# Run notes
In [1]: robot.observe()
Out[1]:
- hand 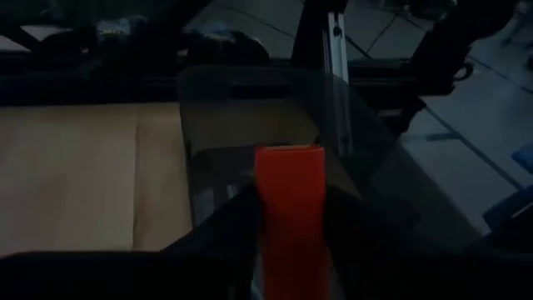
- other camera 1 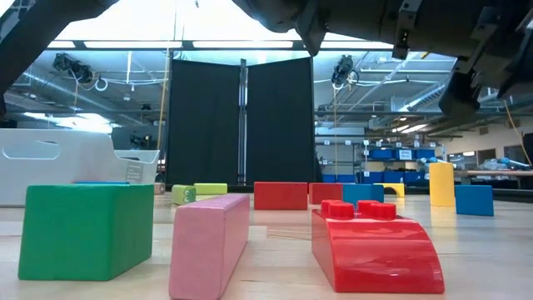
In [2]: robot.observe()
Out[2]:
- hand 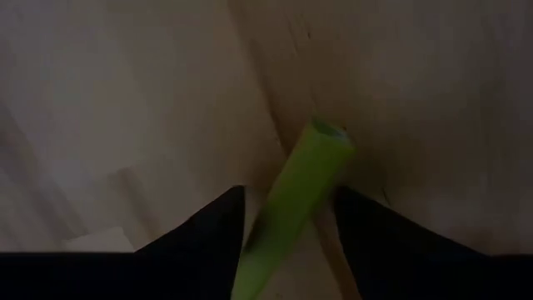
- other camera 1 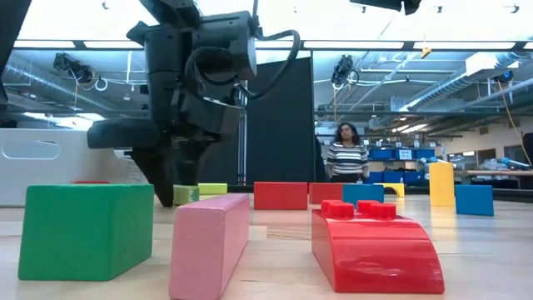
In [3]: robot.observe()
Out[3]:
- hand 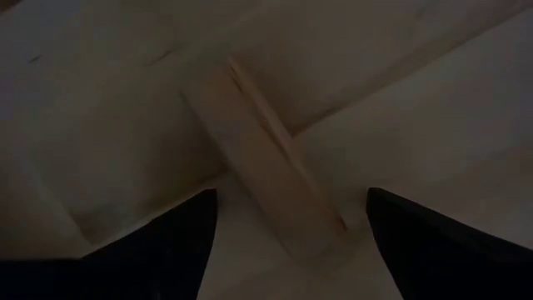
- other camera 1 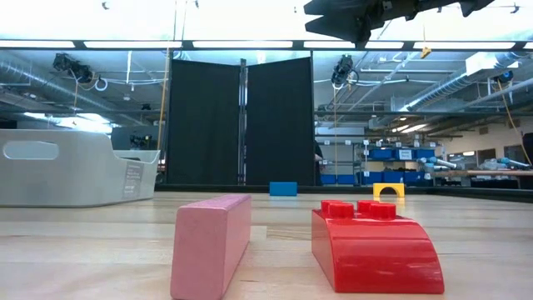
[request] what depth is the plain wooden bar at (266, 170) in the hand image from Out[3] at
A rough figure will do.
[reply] 11 cm
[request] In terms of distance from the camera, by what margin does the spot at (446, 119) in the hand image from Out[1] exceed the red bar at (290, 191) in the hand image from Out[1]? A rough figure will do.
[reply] 201 cm
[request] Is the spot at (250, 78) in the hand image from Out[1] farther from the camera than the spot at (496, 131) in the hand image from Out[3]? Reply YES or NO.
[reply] YES
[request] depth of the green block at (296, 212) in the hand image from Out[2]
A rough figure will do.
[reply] 9 cm
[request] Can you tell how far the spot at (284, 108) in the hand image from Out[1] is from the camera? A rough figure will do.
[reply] 26 cm
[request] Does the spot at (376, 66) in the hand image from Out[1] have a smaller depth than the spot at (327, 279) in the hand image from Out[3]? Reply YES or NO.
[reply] NO
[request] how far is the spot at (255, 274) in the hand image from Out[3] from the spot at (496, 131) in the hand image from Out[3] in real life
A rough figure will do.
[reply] 12 cm
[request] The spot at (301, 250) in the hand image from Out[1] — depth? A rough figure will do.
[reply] 10 cm
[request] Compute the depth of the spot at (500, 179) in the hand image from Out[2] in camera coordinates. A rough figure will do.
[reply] 9 cm
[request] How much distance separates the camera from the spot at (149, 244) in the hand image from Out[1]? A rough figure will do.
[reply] 18 cm
